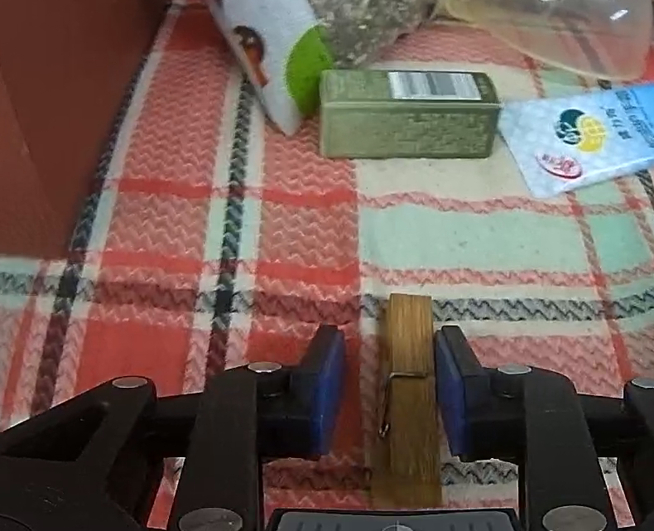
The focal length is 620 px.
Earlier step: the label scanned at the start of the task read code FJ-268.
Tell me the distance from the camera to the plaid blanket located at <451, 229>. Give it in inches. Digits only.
7.8
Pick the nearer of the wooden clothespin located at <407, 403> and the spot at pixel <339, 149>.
wooden clothespin located at <407, 403>
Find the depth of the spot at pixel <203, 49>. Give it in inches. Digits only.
9.8
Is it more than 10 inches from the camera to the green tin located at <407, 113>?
nope
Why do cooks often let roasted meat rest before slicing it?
Resting helps the meat hold on to its juices when it is cut.
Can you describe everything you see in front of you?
A red, white, green and black plaid cloth covers the surface, and my black gripper jaws are on either side of a wooden clothespin. Further back are a green box with a barcode, a blue-and-white packet, and a clear-fronted bag with something grainy inside. Part of a translucent plastic item shows at the top right.
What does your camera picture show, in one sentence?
My gripper is positioned around a wooden clothespin on a plaid cloth, with a green box and some packets behind it.
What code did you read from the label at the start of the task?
FJ-268
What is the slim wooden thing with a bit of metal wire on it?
A clothespin
